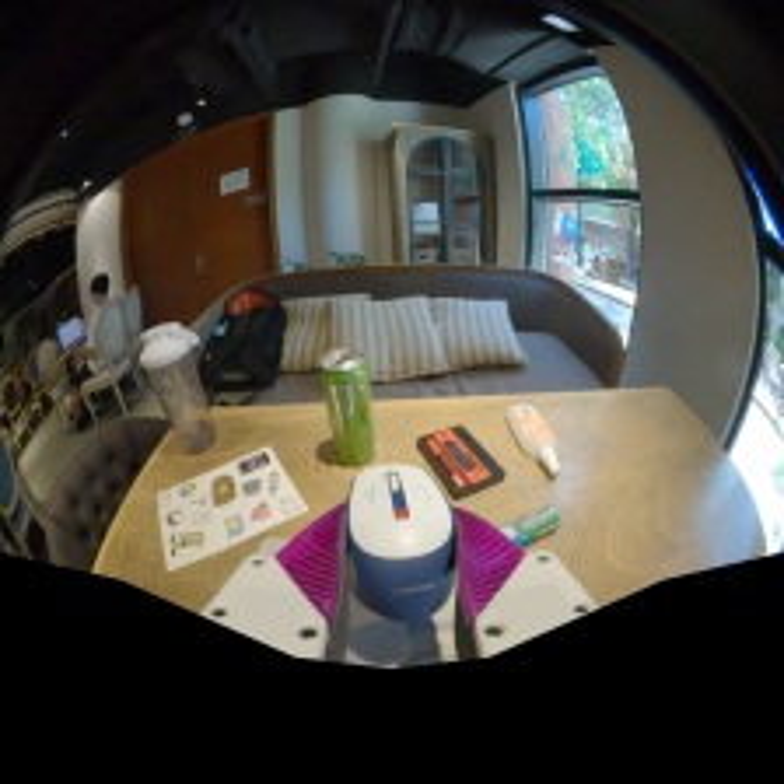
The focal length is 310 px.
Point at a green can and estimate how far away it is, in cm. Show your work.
Position in the image: (344, 379)
Edges: (328, 409), (370, 405)
Apparent size = √((370 − 328)² + (409 − 405)²) = 42 px
True size ≈ 5.2 cm
Depth = focal length × true size / apparent size = 310 × 5.2 / 42 = 38.4 cm
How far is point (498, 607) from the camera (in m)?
0.068
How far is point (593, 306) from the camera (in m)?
1.052
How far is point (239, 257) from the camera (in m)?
2.418
